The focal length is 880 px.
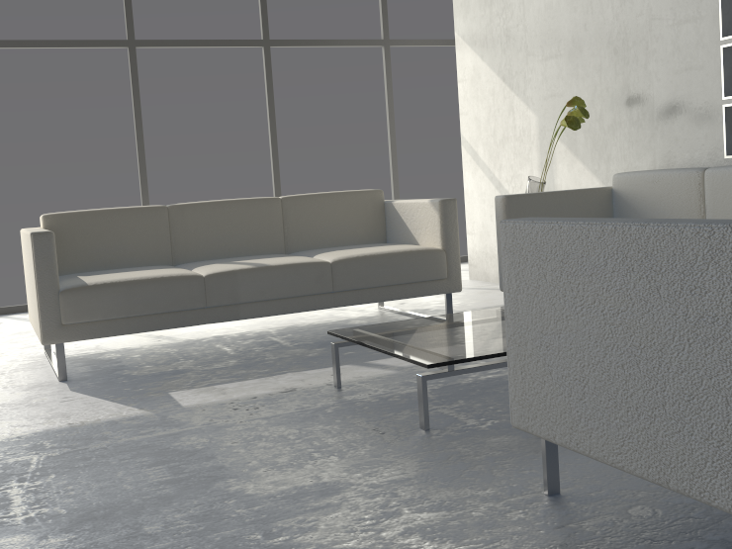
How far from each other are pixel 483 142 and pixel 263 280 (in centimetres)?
237

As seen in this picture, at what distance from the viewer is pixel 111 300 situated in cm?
344

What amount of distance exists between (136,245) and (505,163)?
2383 mm

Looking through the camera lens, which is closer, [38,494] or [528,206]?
[38,494]

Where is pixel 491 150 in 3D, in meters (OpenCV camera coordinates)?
(0.78, -0.77, 5.49)

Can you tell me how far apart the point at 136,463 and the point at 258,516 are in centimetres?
57

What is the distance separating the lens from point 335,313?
4.76 m

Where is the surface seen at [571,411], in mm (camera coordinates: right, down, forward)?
(385, 258, 1663)

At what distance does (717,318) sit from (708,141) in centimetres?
285

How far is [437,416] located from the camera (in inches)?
101

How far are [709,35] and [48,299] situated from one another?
9.78ft

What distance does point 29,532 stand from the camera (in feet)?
6.10

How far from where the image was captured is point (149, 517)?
1.90 meters

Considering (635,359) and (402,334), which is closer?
(635,359)

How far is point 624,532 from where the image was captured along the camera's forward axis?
66.0 inches

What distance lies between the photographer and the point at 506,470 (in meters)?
2.06

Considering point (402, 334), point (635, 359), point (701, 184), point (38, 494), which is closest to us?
point (635, 359)

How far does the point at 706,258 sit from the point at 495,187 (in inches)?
166

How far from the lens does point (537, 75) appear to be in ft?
16.3

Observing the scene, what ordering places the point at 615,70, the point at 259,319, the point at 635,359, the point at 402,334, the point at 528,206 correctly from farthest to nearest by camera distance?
1. the point at 259,319
2. the point at 615,70
3. the point at 528,206
4. the point at 402,334
5. the point at 635,359

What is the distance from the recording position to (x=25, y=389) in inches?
131

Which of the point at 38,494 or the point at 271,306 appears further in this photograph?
the point at 271,306

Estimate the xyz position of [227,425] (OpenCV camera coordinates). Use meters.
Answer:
(-0.41, 0.45, 2.61)
